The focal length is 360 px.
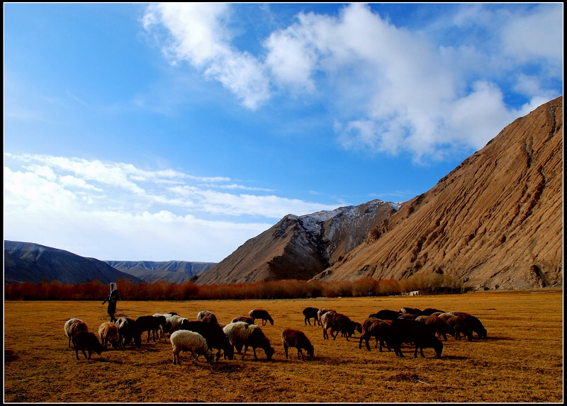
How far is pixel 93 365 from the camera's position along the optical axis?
1179cm

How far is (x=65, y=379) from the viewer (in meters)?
10.3

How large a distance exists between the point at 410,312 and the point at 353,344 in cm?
843

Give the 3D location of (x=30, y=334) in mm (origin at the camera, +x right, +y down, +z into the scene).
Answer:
(-12613, 6545, 18047)

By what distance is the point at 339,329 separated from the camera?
57.5ft

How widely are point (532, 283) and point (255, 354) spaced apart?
71498 millimetres

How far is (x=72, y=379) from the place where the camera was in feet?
33.8

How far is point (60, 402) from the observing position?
336 inches

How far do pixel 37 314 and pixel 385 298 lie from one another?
55877 millimetres

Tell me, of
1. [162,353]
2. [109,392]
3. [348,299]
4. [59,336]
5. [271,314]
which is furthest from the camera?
[348,299]

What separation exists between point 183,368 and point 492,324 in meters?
19.4

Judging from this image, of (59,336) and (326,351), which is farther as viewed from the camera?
(59,336)

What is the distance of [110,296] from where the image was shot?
848 inches

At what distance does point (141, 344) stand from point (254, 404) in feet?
32.2

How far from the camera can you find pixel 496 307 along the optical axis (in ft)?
112

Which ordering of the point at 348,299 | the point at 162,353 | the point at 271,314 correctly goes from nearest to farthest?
the point at 162,353
the point at 271,314
the point at 348,299

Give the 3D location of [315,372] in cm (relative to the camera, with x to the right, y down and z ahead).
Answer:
(99, 518, 1105)

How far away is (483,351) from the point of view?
14.0 m

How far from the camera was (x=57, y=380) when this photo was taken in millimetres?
10203

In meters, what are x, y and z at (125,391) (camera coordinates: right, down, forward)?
(-4.04, 4.83, 9.26)

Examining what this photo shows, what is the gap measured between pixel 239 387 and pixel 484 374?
7212 mm

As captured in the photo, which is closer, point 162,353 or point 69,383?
point 69,383

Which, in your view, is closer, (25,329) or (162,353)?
(162,353)
